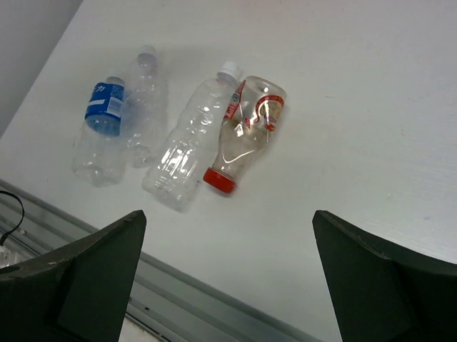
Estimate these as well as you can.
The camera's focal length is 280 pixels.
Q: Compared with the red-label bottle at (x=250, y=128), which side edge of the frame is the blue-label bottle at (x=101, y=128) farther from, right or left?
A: right
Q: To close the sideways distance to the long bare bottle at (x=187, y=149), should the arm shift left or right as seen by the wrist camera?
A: left
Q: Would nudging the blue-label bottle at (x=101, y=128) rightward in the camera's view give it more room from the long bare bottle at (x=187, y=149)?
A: no
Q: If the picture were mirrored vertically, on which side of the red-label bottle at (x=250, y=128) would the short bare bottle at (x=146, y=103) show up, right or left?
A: left
